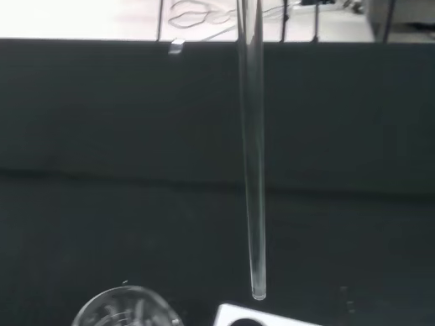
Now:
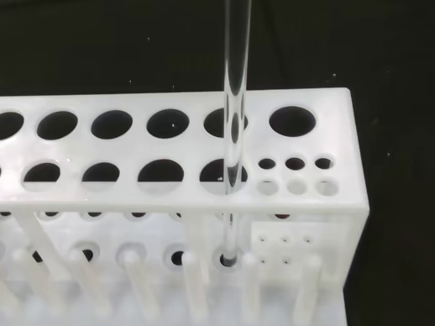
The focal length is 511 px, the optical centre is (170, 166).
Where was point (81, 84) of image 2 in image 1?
[300, 281]
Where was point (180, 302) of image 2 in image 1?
out of view
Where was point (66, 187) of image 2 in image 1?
out of view
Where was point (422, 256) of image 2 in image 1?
out of view
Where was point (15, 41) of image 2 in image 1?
[237, 225]
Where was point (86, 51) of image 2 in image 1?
[302, 249]
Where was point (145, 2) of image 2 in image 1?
[351, 211]
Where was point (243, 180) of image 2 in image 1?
out of view
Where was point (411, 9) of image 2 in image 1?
out of view
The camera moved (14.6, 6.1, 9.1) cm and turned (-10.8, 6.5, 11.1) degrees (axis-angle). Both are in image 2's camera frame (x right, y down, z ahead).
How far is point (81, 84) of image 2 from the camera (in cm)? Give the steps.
In image 1: (300, 281)
Lens distortion: small
Corrected for the turn = (300, 281) rotated by (10.8, -6.5, -11.1) degrees = (248, 161)
Disparity in x = 248 - 81 = 167 px
Pixels from centre = 248 - 170 = 78 px
Depth = (focal length × move right - pixels from centre × move ahead) / disparity = (511 × 14.6 - 78 × 9.1) / 167 = (7460.6 - 709.8) / 167 = 6750.8 / 167 = 40.4 cm
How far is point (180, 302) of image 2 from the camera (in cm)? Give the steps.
In image 1: out of view, so can't triangulate
Depth by eye ≈ 28.8 cm
